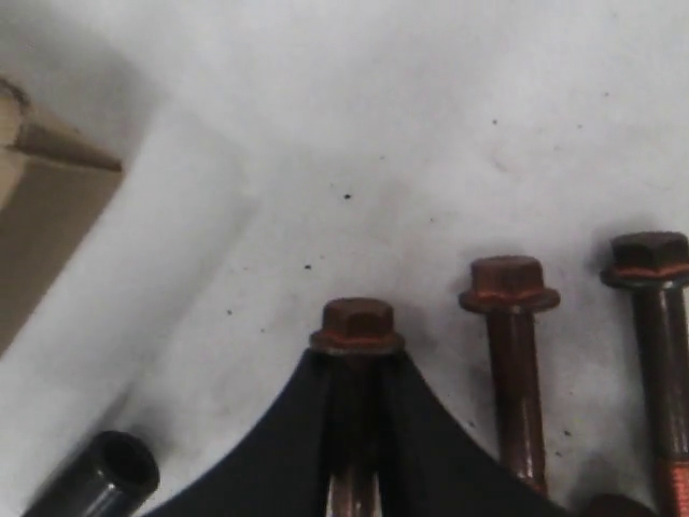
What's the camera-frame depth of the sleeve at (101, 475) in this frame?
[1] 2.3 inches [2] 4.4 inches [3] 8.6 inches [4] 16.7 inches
[2]
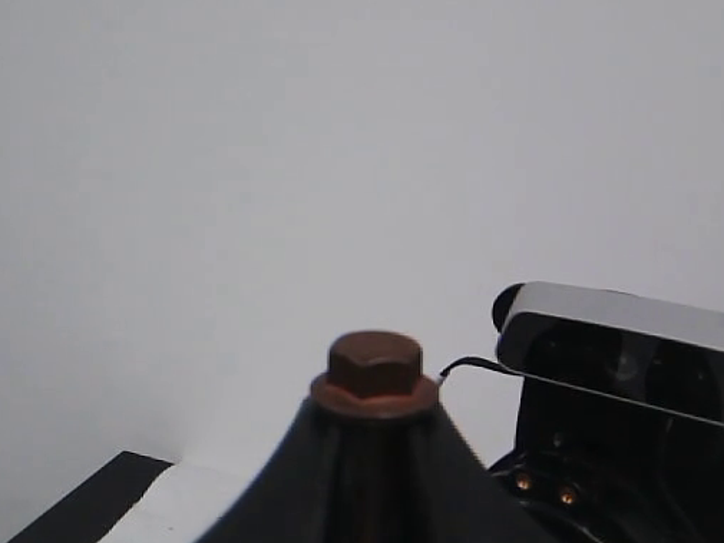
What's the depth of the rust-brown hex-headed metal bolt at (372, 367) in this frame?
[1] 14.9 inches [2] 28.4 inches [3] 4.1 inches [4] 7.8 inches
[3]
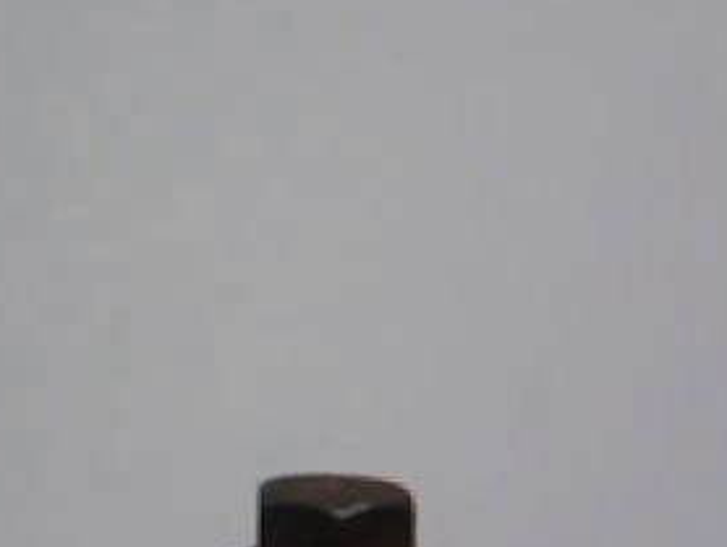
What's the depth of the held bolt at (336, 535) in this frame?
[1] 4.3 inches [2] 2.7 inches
[1]
